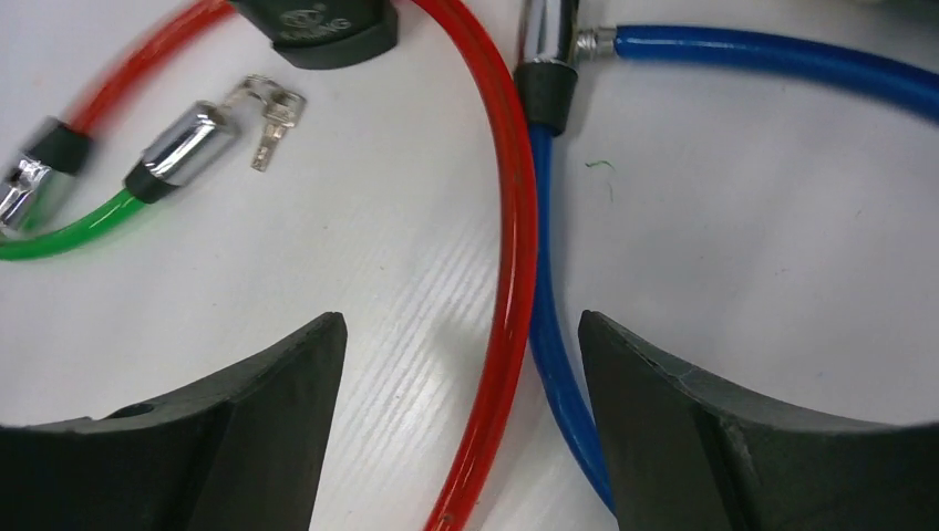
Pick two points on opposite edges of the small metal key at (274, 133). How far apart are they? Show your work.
Actual span: about 3.9 cm
Edge pixels: (262, 171), (288, 92)
Apparent span = sqrt((288 - 262)^2 + (171 - 92)^2) = 83 px
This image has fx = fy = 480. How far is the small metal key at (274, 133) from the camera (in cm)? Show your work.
Distance from the camera = focal length * actual span / apparent span = 480 * 3.9 / 83 = 22.6 cm
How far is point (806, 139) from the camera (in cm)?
16.4
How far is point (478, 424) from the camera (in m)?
0.168
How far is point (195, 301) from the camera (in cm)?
22.9
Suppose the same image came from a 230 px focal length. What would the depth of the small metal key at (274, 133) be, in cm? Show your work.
Distance from the camera = focal length * actual span / apparent span = 230 * 3.9 / 83 = 10.8 cm
